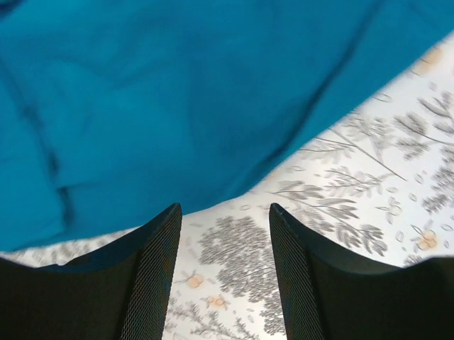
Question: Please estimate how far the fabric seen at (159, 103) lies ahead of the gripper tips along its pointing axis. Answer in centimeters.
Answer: 8

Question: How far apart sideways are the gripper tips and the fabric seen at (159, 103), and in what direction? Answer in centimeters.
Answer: 5 to the left

